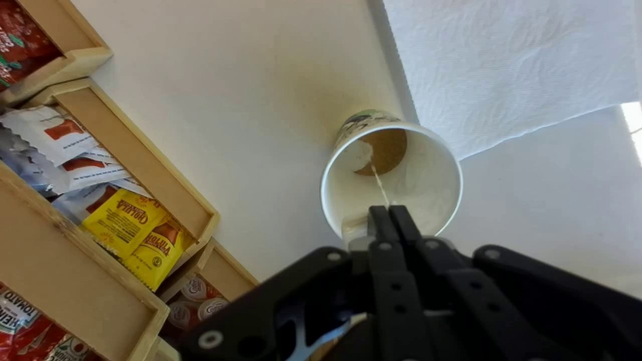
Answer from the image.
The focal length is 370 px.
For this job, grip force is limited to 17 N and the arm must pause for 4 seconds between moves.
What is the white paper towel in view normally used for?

It is normally used for wiping up spills and drying things.

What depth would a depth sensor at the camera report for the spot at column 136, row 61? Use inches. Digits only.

12

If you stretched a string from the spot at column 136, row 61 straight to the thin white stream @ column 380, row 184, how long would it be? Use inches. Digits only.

9

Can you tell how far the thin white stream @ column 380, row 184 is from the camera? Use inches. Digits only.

13

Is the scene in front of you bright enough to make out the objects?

Yes, the scene is lit well enough to make out the objects clearly.

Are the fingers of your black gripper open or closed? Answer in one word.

Closed

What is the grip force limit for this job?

The grip force limit is 17 N.

